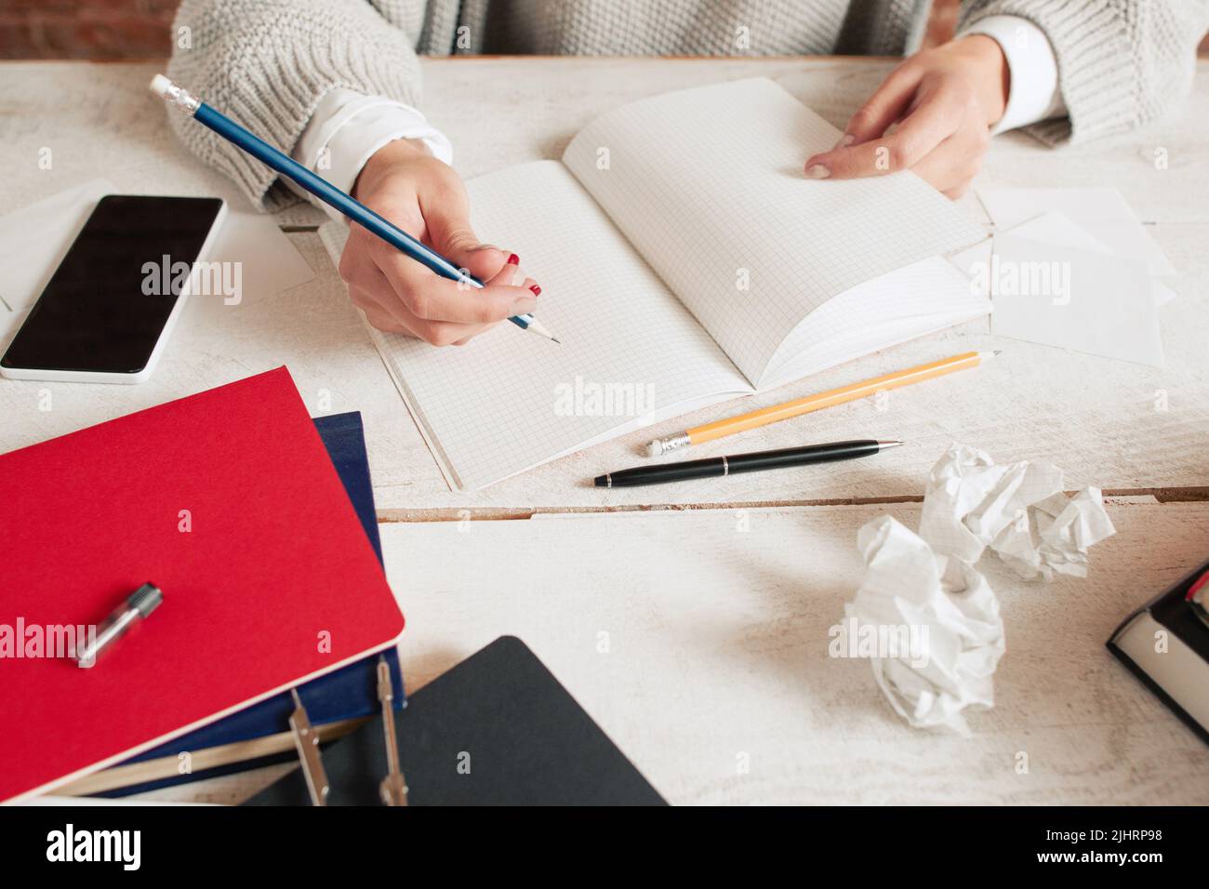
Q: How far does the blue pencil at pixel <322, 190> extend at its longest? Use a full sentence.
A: The longest side of the blue pencil at pixel <322, 190> is approximately 19.0 cm.
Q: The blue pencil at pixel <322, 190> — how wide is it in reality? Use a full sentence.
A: The width across the blue pencil at pixel <322, 190> works out to 0.7 cm.
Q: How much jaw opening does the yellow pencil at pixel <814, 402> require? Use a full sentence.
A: The span of the yellow pencil at pixel <814, 402> from edge to edge is 0.6 cm.
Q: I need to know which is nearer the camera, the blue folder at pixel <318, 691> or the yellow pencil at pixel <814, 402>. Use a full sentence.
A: When the blue folder at pixel <318, 691> and the yellow pencil at pixel <814, 402> are compared by distance to the camera, the closer is the blue folder.
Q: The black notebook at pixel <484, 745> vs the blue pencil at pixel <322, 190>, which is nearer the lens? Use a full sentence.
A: Comparing the black notebook at pixel <484, 745> with the blue pencil at pixel <322, 190>, the nearer to the camera is the black notebook.
